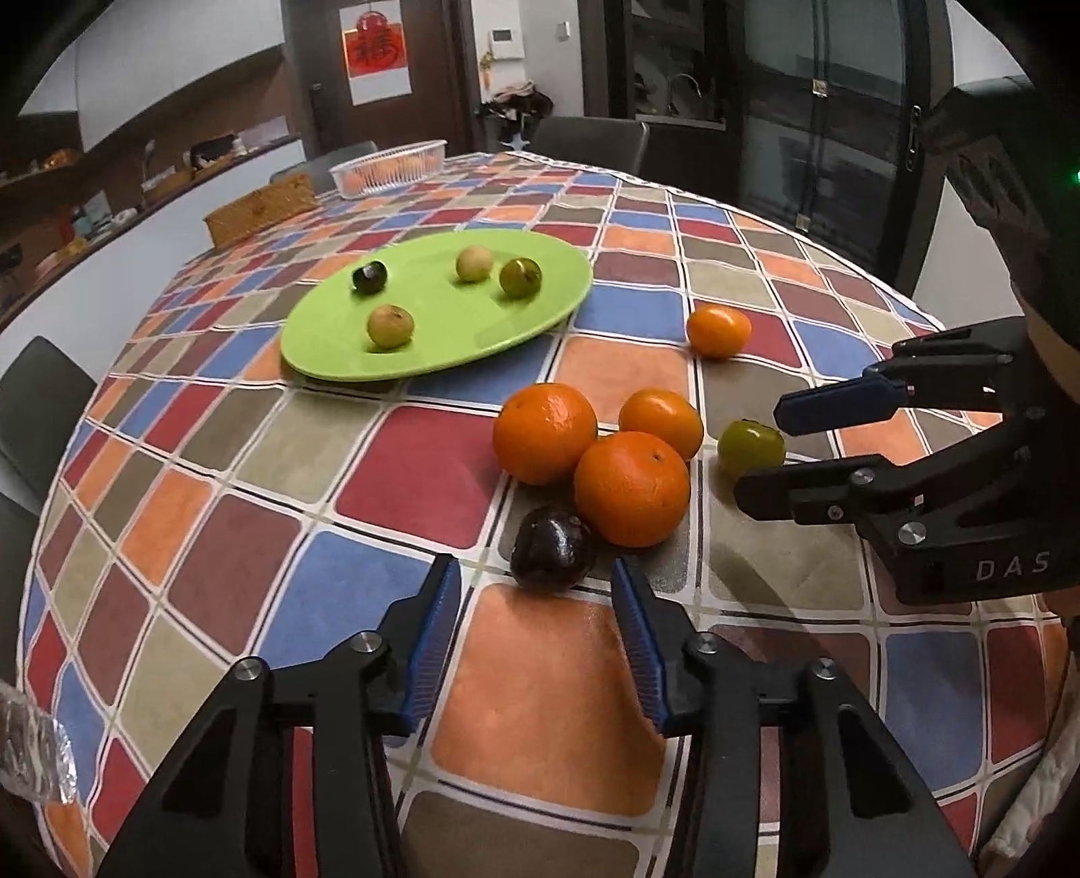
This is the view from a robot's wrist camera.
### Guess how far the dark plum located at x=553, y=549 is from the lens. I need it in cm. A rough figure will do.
13 centimeters

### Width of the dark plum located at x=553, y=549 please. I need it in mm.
26 millimeters

